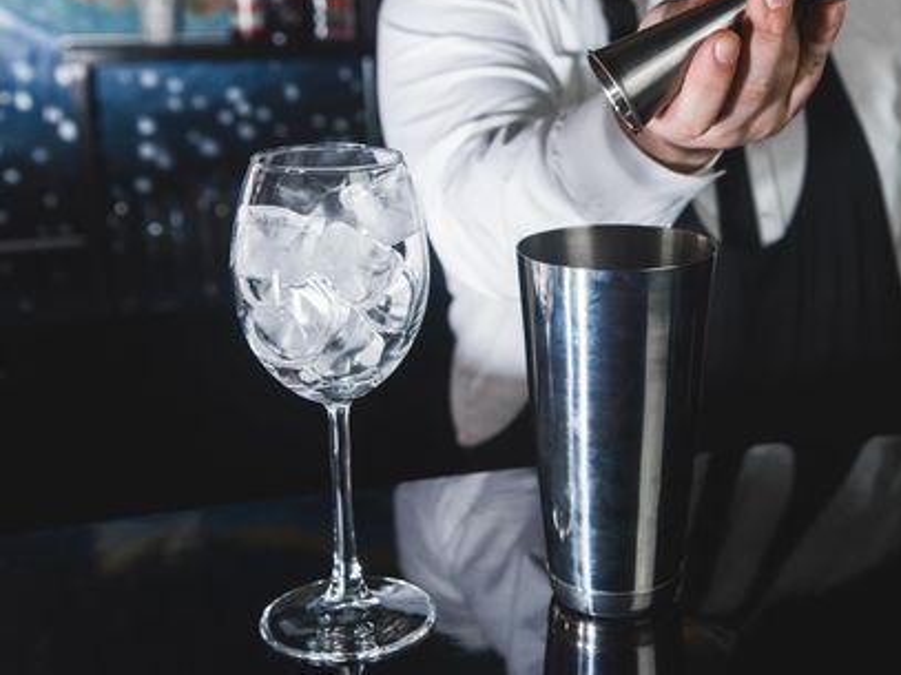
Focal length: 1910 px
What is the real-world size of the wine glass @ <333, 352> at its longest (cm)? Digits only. 21.2
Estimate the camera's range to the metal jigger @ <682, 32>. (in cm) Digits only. 83.1
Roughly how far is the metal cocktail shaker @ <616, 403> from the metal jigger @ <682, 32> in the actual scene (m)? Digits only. 0.170
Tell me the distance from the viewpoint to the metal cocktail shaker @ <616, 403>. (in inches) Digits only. 30.6
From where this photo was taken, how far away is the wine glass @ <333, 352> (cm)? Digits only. 78.5
